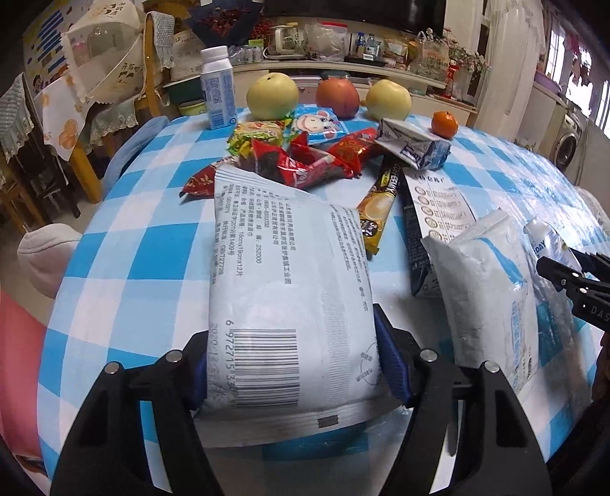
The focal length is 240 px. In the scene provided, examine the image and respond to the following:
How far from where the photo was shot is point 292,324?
0.277ft

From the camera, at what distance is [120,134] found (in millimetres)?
1102

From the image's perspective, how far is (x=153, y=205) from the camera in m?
0.199

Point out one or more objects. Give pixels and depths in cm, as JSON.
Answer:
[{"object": "white wipes packet", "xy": [289, 289], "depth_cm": 9.2}]

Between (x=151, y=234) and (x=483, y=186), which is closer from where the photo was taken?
(x=151, y=234)

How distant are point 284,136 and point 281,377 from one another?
24.7cm

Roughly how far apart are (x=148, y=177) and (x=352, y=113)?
31.4 centimetres

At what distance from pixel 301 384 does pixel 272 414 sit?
19mm

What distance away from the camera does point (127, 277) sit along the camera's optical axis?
14.7 centimetres

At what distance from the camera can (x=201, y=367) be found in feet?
0.238

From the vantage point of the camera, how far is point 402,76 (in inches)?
40.36

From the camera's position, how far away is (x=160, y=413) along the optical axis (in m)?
0.044

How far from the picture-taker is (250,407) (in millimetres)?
70

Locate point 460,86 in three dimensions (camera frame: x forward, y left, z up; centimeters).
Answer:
(108.1, -114.9, 117.5)

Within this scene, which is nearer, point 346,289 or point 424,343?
point 346,289

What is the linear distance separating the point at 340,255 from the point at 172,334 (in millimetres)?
112

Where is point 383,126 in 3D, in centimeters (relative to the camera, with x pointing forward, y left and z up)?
(19.2, -7.8, 11.7)

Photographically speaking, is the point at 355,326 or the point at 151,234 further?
the point at 151,234
